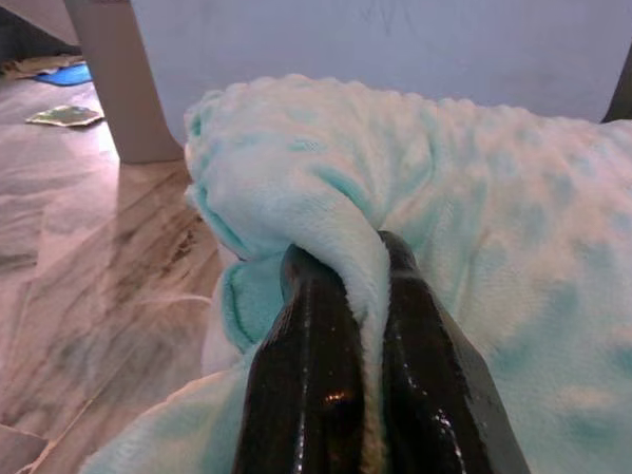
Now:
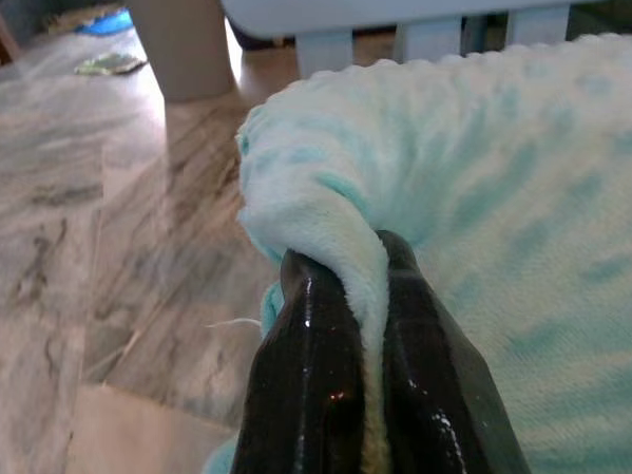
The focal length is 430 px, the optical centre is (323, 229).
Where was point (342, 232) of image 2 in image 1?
moved
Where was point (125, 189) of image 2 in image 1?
[62, 259]
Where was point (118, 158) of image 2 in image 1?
[60, 223]
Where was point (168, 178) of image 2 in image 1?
[113, 249]
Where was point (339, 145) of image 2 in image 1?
moved
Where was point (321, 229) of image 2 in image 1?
moved
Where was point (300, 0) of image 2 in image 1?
hidden
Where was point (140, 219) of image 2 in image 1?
[76, 296]
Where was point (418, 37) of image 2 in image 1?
hidden
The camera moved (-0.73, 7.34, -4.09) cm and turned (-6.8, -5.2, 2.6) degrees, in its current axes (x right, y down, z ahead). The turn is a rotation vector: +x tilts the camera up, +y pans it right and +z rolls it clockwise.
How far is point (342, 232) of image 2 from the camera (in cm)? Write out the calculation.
In image 1: it moved, so can't triangulate
Estimated depth ≈ 7.3 cm
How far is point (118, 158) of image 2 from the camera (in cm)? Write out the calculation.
In image 1: (60, 223)
Lens distortion: small
Without the rotation = (60, 223) rotated by (6.8, 5.2, -2.6) degrees = (108, 184)
Shift in y = 184 - 158 = 26 px
Pixels from centre = 184 - 229 = -45 px
Depth = (focal length × move down - pixels from centre × move ahead) / shift = (430 × 7.34 - (-45) × (-4.09)) / 26 = (3156.2 - 184.05) / 26 = 2972.15 / 26 = 114.3 cm
